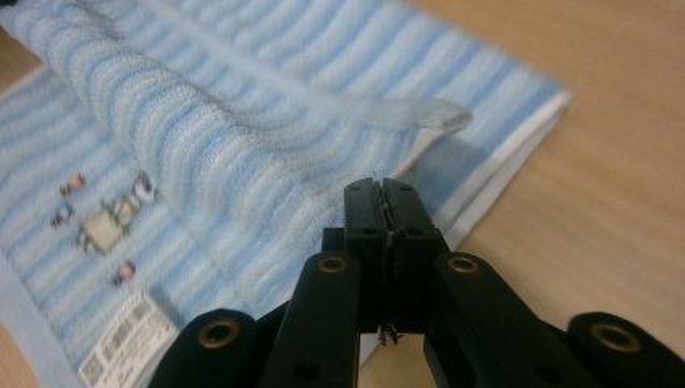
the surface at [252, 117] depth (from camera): 18.3 cm.
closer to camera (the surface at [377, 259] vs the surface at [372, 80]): The surface at [377, 259].
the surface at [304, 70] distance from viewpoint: 19.1 cm.
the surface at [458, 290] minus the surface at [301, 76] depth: -12.6 cm.
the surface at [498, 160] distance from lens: 15.6 cm.
